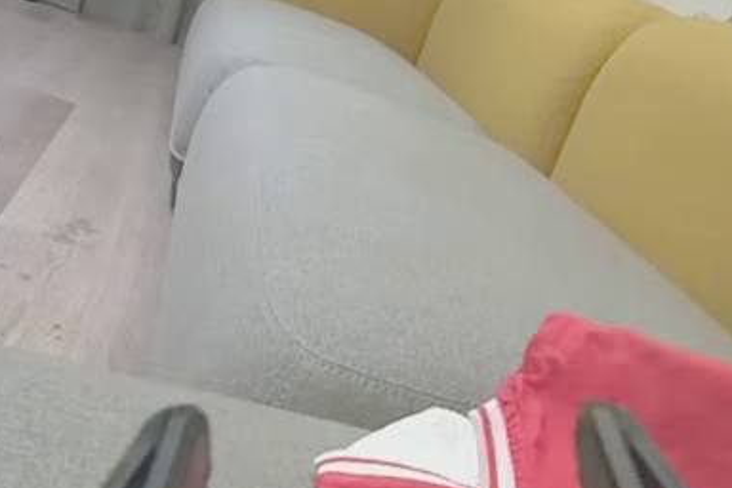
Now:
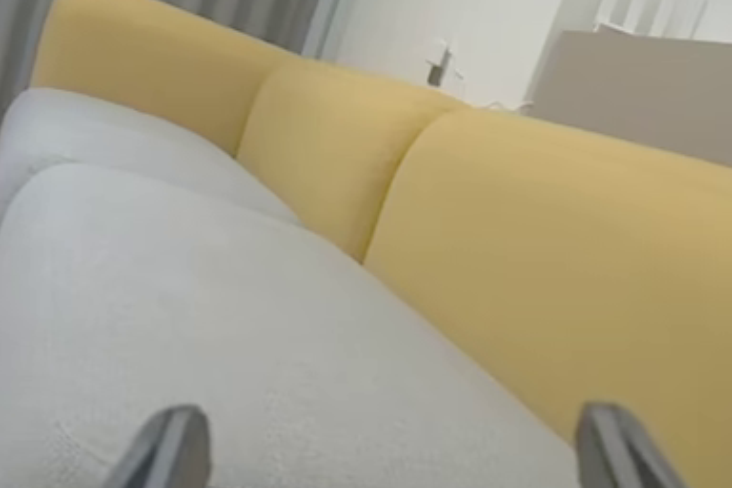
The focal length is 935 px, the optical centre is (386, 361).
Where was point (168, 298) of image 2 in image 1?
[374, 201]
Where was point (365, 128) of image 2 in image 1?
[558, 38]
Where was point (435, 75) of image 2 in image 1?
out of view
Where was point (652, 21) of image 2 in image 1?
out of view
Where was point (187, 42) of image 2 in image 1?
out of view
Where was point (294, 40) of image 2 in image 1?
out of view
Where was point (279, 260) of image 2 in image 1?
[474, 169]
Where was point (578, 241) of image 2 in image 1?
out of view
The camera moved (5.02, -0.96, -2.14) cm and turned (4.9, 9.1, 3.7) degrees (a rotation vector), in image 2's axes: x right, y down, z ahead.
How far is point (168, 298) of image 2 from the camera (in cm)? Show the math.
In image 1: (374, 201)
Lens distortion: small
Corrected for the turn = (374, 201) rotated by (-4.9, -9.1, -3.7) degrees = (217, 287)
Disparity in x = 217 - 168 = 49 px
Pixels from centre = 217 - 386 = -169 px
Depth = (focal length * move right - pixels from centre * move ahead) / disparity = (935 * 5.02 - (-169) * (-2.14)) / 49 = (4693.7 - 361.66) / 49 = 4332.04 / 49 = 88.4 cm
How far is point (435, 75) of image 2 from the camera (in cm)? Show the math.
In image 1: out of view, so can't triangulate
Depth: about 237.9 cm
